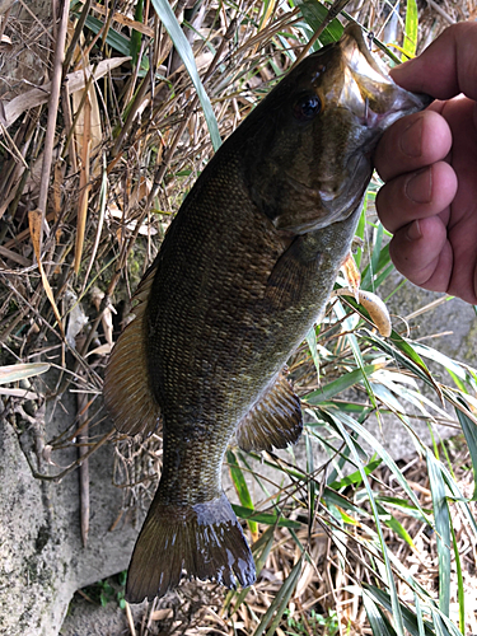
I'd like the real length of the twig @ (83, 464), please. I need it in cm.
9.0 centimeters

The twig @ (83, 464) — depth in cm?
48.6 centimeters

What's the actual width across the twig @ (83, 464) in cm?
0.5 centimeters

